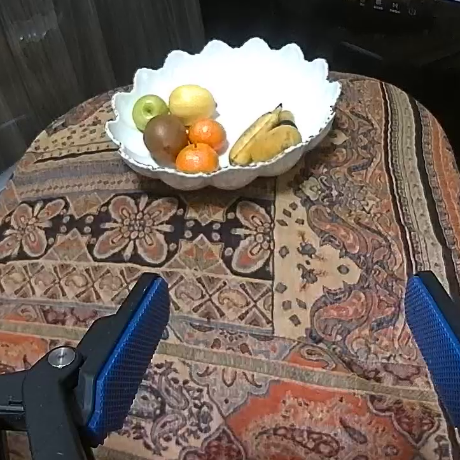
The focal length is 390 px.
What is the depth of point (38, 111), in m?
0.573
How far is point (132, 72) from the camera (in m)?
0.727
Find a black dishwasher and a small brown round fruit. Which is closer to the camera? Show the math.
Black dishwasher: at (431, 36), depth: about 54.3 cm
Small brown round fruit: at (165, 137), depth: about 42.1 cm
Depths: 42.1 < 54.3
Closer: small brown round fruit
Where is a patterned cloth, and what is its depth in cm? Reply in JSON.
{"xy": [285, 427], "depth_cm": 24.0}
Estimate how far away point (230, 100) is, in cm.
54.1
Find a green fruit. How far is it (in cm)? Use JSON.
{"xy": [147, 108], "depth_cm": 46.7}
